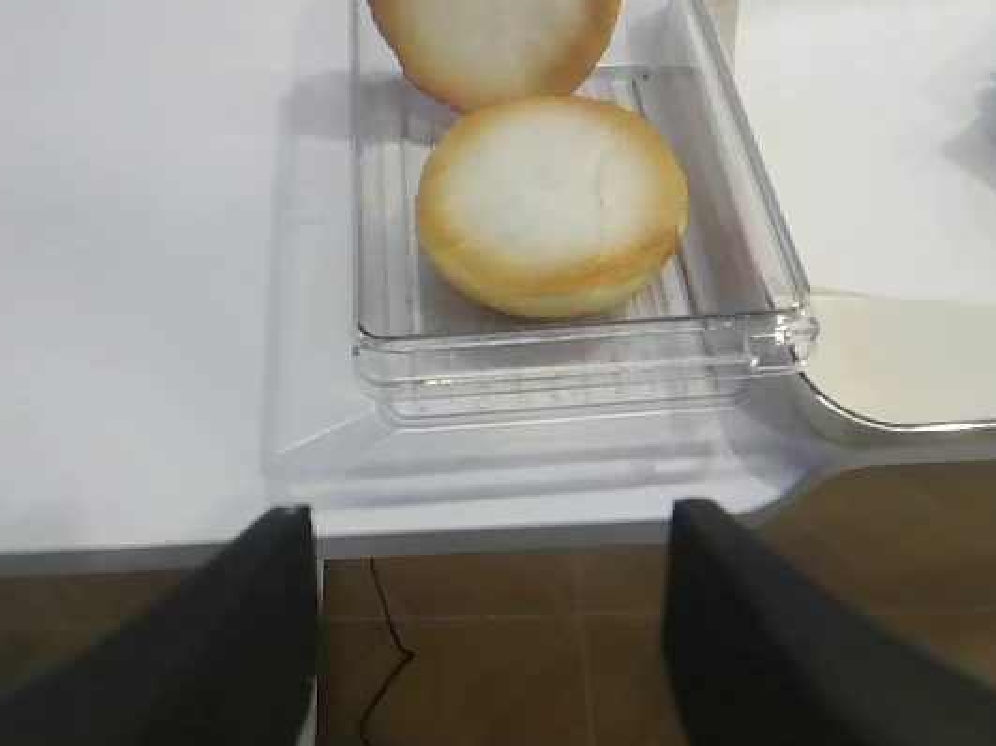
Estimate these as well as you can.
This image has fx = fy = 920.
gripper-frame offset to the top bun @ (477,45)? Use inches. No need to be exact. left: 0 in; up: 3 in; forward: 11 in
